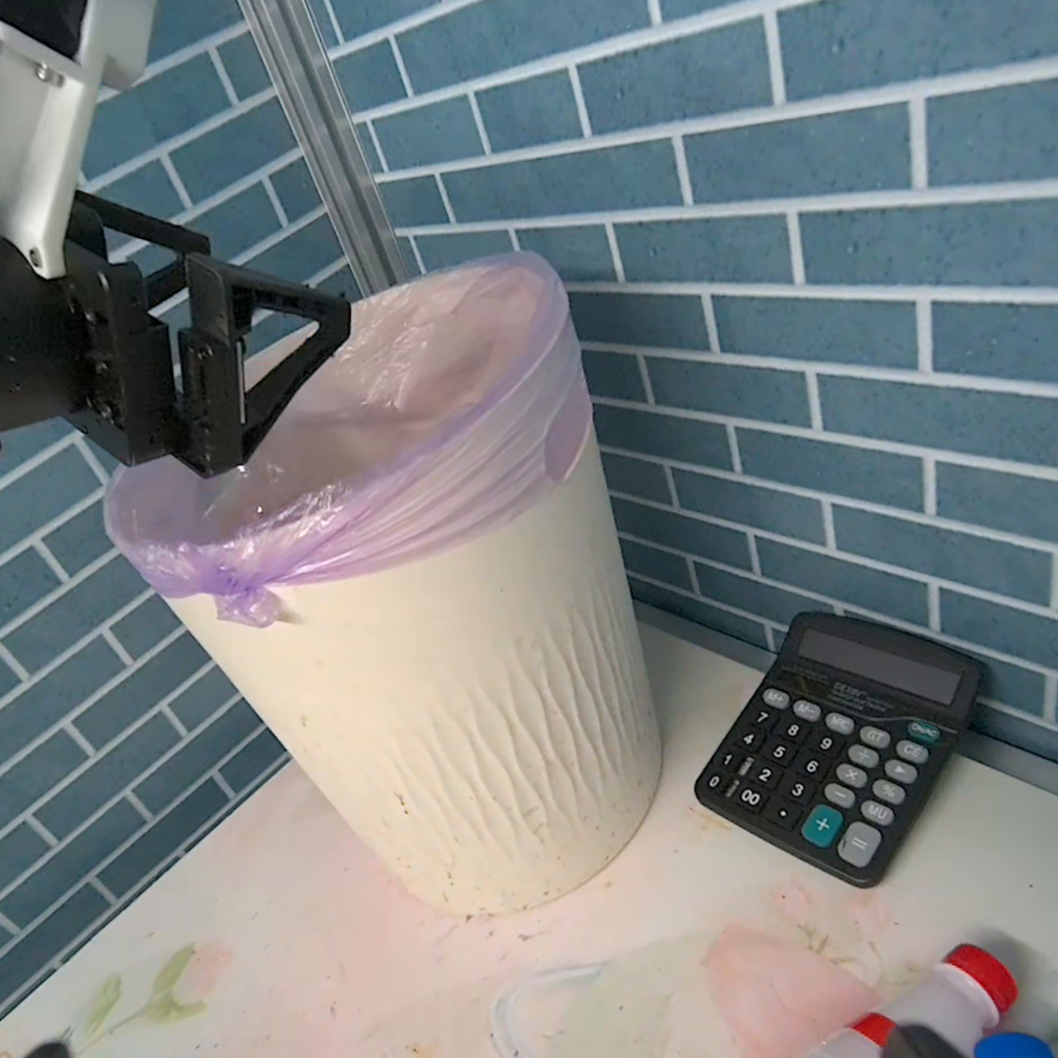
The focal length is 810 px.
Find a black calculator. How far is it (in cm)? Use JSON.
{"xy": [824, 770], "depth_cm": 49.0}
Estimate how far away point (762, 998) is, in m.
0.430
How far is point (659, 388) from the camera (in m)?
0.549
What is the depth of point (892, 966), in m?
0.419
